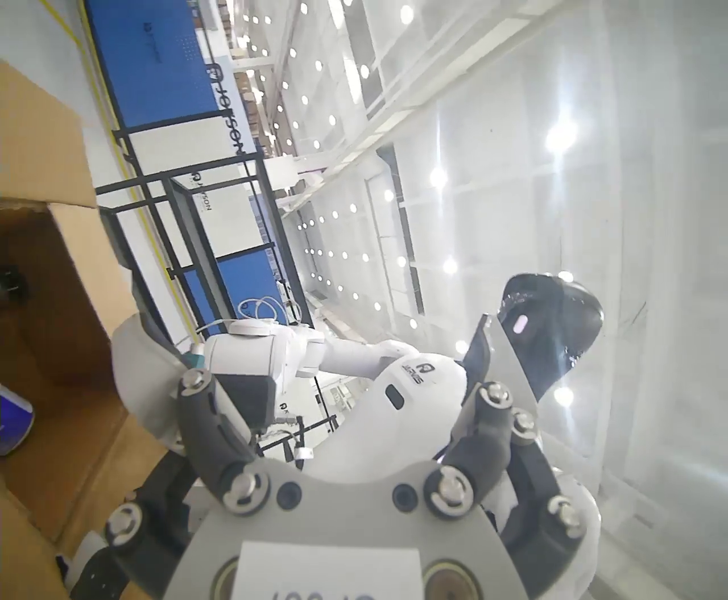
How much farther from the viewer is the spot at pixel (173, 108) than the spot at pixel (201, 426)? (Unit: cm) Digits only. 239
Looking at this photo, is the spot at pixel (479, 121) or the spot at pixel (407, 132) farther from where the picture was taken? spot at pixel (407, 132)
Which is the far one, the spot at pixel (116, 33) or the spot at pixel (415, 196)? spot at pixel (415, 196)
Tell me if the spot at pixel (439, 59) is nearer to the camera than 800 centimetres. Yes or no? Yes.
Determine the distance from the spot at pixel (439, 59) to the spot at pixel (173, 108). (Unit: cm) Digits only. 396
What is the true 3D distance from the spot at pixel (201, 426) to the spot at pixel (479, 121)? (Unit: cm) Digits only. 581
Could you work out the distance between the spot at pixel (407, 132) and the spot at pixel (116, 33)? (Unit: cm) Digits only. 487
